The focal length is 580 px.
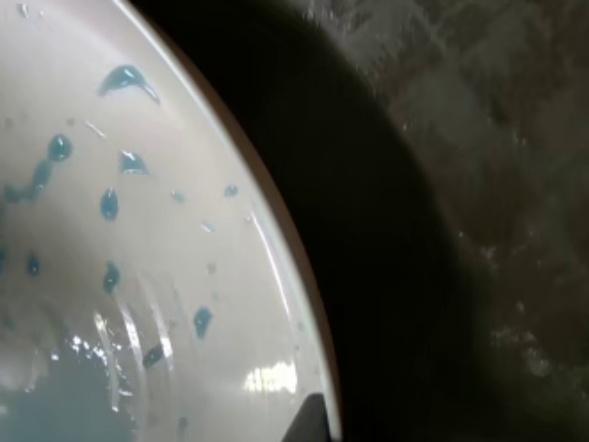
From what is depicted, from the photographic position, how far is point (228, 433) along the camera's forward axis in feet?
0.369

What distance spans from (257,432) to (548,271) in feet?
0.197

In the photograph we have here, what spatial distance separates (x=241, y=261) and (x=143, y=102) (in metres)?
0.032

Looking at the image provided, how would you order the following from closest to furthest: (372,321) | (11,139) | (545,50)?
(545,50)
(372,321)
(11,139)

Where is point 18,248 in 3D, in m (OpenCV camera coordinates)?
(-0.057, 0.006, 0.125)

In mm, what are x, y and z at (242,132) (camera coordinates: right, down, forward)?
(-8, -15, 96)

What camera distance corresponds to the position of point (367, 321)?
0.098 metres

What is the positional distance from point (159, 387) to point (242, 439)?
20 mm

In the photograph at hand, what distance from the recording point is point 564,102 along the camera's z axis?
7.6 cm

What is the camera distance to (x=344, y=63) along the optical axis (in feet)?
0.290

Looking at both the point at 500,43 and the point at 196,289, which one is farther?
the point at 196,289

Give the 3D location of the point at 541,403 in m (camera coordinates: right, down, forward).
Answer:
(0.039, 0.029, 0.089)

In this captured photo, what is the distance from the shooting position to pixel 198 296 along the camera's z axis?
0.108 metres

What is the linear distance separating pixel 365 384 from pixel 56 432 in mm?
75

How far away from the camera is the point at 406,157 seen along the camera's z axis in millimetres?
88

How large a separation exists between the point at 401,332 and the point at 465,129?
35 mm

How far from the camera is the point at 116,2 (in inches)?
3.66

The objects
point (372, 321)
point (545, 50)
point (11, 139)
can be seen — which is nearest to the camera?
point (545, 50)

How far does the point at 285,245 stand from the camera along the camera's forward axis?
0.093 m

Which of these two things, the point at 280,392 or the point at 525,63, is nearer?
the point at 525,63

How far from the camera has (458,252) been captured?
0.088 meters

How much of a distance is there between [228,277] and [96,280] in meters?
0.032

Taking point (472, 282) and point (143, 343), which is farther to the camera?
point (143, 343)
